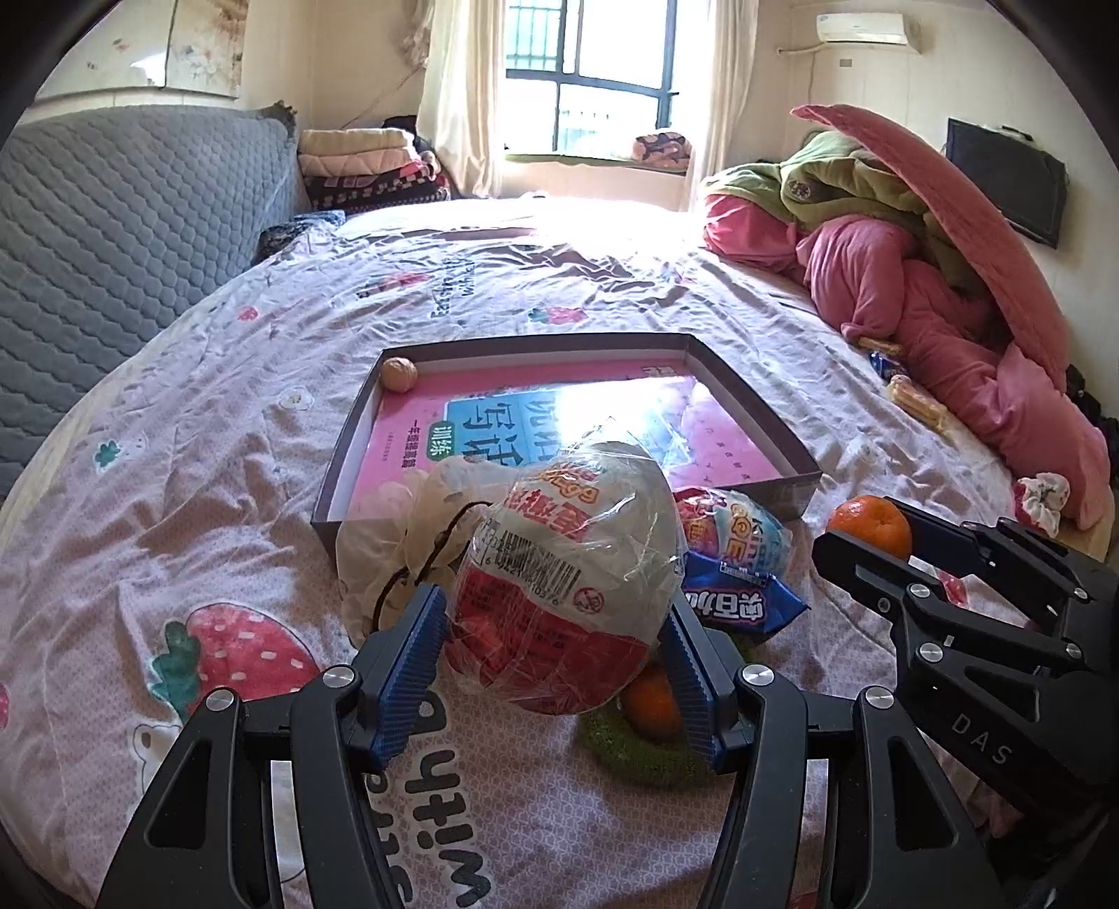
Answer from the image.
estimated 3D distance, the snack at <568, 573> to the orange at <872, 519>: 12.1cm
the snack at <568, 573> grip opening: 4.8cm
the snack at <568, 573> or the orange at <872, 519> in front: the snack
